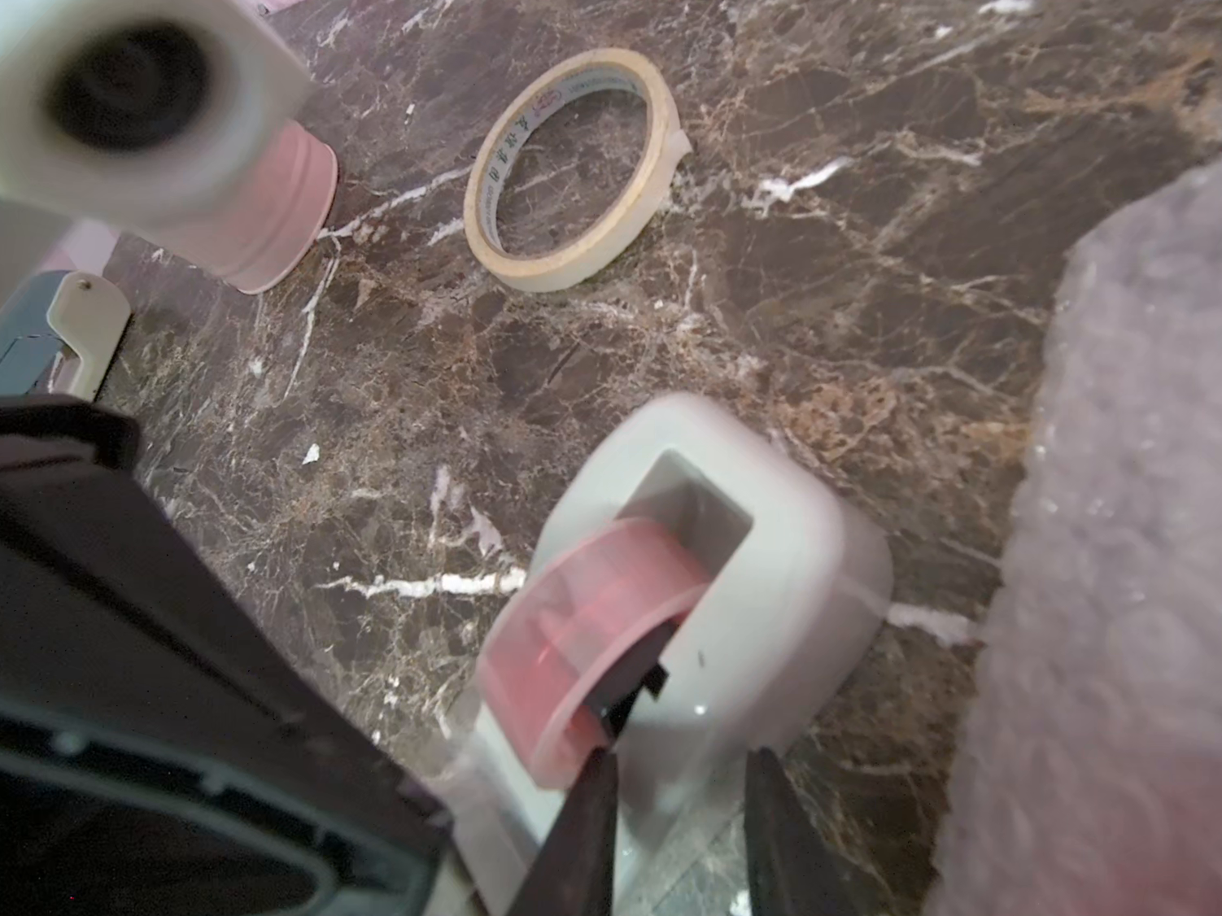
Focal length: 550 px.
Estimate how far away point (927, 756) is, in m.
0.113
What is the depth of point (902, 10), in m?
0.165
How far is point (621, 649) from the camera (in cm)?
8.5
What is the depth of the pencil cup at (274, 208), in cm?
27.0
